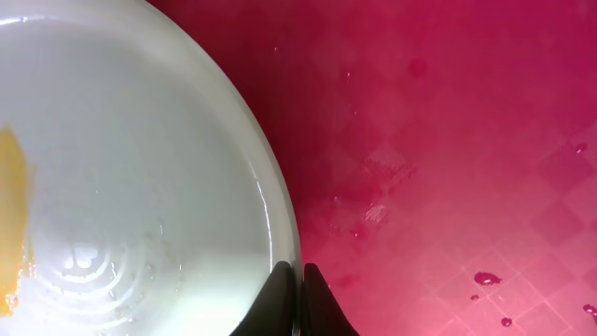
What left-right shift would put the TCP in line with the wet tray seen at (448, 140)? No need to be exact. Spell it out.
right five centimetres
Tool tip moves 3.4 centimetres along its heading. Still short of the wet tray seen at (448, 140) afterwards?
no
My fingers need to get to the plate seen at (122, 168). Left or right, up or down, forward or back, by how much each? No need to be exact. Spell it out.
left six centimetres, up three centimetres and forward three centimetres
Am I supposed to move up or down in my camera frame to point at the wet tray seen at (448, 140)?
up
